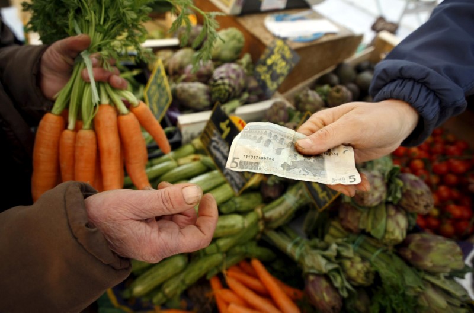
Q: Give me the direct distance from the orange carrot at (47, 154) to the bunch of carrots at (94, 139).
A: 66 millimeters
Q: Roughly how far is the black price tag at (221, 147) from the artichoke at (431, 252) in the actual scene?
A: 341 millimeters
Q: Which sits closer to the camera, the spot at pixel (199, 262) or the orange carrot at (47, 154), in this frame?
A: the orange carrot at (47, 154)
